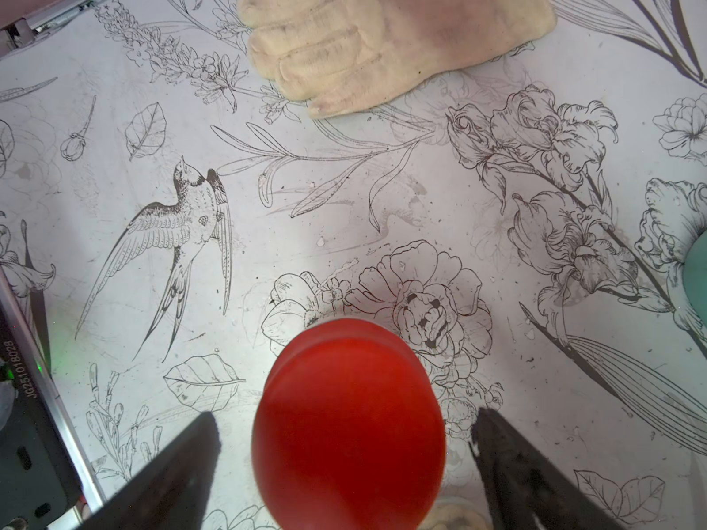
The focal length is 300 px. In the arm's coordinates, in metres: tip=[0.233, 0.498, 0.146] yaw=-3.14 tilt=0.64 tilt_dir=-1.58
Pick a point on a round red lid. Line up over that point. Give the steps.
Round red lid: at (347, 436)
Spot straight below the gripper: (348, 429)
Error right in the image ~ 0.000 m
Error up in the image ~ -0.001 m
Image right, in the arm's axes = (cos(yaw), sin(yaw)) = (cos(-3.14), sin(-3.14)) = (-1.000, -0.002)
Image up, in the arm's axes = (-sin(yaw), cos(yaw)) = (0.002, -1.000)
Move = error right * image right + error up * image up = 0.000 * (-1.000, -0.002) + (-0.001) * (0.002, -1.000) = (0.000, 0.001) m
Goal = tip + move = (0.233, 0.498) + (0.000, 0.001) = (0.233, 0.499) m
Length of the move = sqrt(0.000**2 + 0.001**2) = 0.001 m
Lined up already (within 0.02 m)? 0.001 < 0.02, so yes
